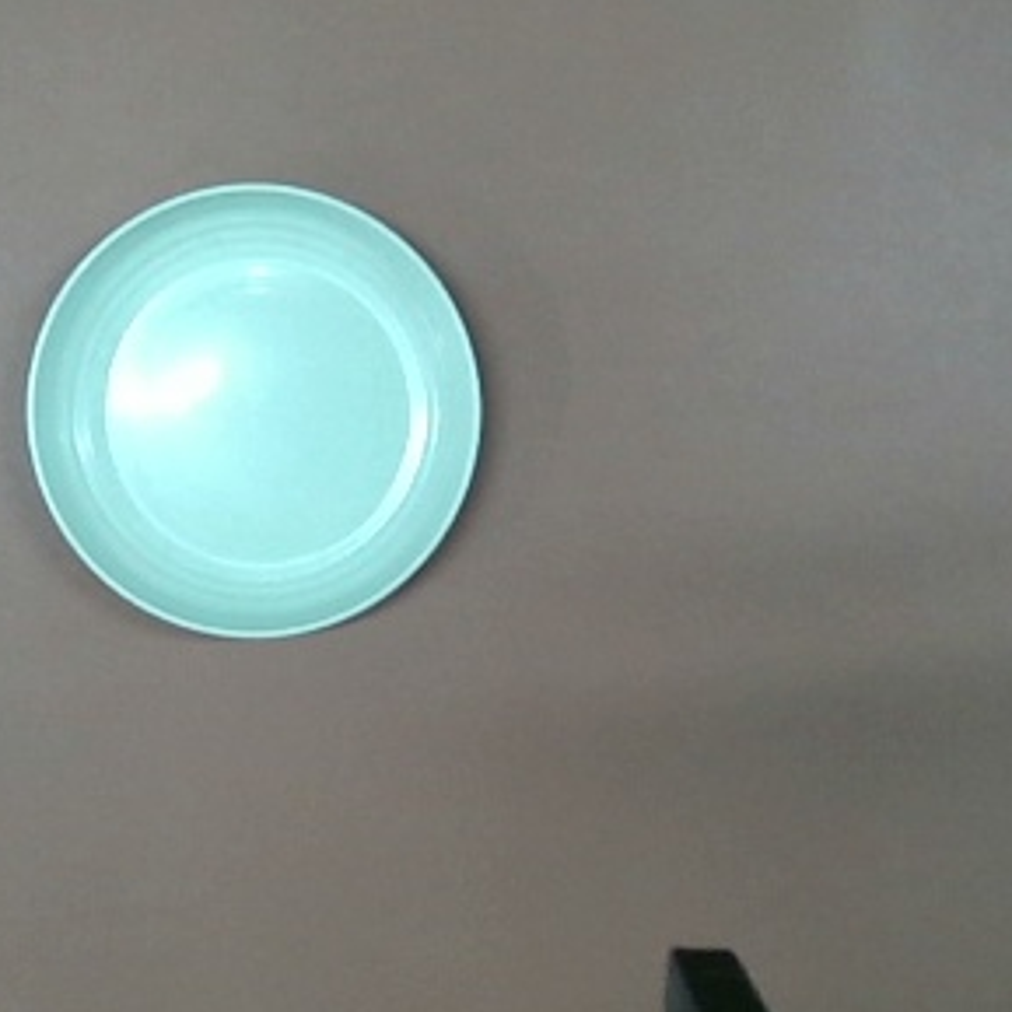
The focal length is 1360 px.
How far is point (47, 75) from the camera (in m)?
0.618
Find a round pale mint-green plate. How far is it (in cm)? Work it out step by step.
Position in the image: (253, 400)
Edge pixels: (29, 411), (477, 411)
Apparent span = 477 - 29 = 448 px
True span ≈ 19.9 cm
Distance from the camera = focal length * true span / apparent span = 1360 * 19.9 / 448 = 60.4 cm
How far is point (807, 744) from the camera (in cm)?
63.1
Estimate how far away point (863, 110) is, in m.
0.618
